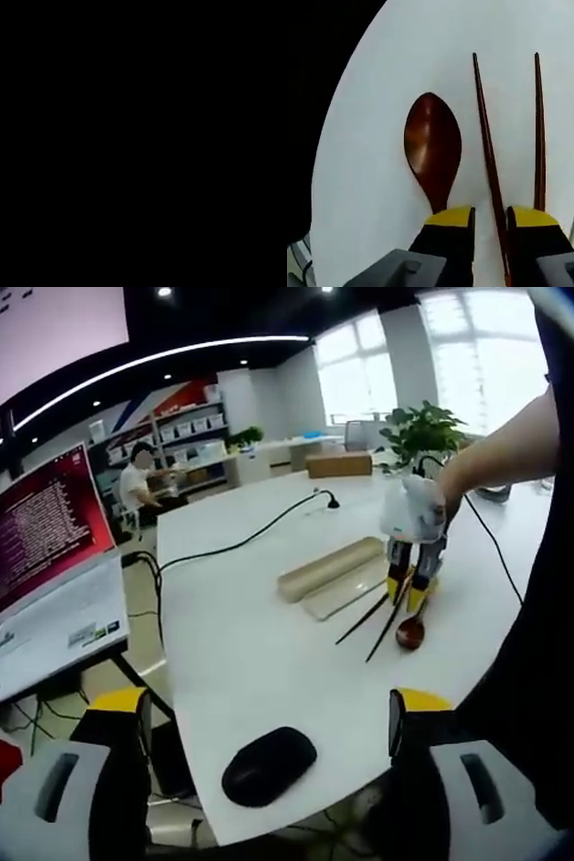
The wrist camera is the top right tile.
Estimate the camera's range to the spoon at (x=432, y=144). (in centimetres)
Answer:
12.2
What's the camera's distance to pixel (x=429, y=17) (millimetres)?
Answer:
158
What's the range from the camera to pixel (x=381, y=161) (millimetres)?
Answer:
150
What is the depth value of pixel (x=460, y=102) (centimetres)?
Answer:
13.7
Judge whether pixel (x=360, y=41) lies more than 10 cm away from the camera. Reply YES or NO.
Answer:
YES
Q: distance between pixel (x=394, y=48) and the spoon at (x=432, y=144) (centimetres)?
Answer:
10.2
